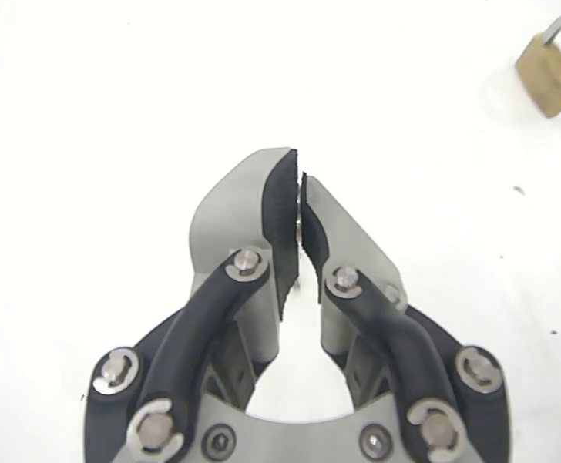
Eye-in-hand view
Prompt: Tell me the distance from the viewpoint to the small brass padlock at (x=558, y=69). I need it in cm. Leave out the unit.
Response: 18.9

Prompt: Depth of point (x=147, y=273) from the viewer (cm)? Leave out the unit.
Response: 26.3

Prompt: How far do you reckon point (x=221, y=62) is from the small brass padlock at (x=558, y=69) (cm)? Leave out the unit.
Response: 22.7

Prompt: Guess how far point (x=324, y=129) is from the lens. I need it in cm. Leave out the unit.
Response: 24.9

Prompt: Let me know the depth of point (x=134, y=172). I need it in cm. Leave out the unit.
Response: 27.5

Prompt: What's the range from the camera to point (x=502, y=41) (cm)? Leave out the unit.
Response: 23.1

